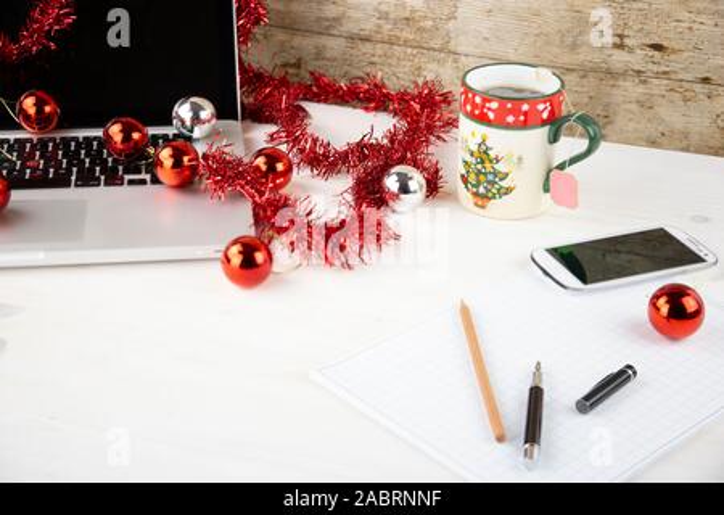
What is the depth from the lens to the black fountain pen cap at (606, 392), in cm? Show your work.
Opposite edges: (576, 410), (635, 366)
Real size across the line of sight ≈ 5.4 cm
Apparent size = √((635 - 576)² + (410 - 366)²) = 74 px
Focal length ≈ 1010 px
Depth = focal length × real size / apparent size = 1010 × 5.4 / 74 = 73.7 cm
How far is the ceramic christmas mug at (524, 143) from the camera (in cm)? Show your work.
Opposite edges: (521, 63), (521, 218)
Real size across the line of sight ≈ 14.8 cm
Apparent size = 218 - 63 = 155 px
Depth = focal length × real size / apparent size = 1010 × 14.8 / 155 = 96.4 cm
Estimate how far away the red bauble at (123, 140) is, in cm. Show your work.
Opposite edges: (102, 138), (148, 138)
Real size across the line of sight ≈ 4.7 cm
Apparent size = 148 - 102 = 46 px
Depth = focal length × real size / apparent size = 1010 × 4.7 / 46 = 103.2 cm
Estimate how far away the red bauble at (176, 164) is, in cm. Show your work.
Opposite edges: (176, 140), (176, 188)
Real size across the line of sight ≈ 4.8 cm
Apparent size = 188 - 140 = 48 px
Depth = focal length × real size / apparent size = 1010 × 4.8 / 48 = 101.0 cm
